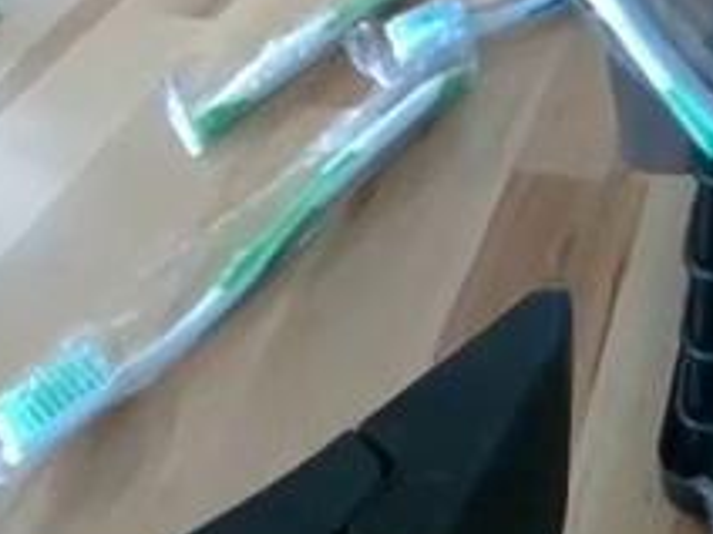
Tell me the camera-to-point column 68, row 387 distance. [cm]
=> 29.1 cm
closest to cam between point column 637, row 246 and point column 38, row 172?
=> point column 637, row 246
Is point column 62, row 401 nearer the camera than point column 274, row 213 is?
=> yes
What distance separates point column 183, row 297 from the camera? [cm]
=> 31.8 cm
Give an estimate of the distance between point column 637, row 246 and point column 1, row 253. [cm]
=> 18.5 cm
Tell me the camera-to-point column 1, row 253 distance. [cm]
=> 35.0 cm
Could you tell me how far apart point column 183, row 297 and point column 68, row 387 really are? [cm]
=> 4.0 cm
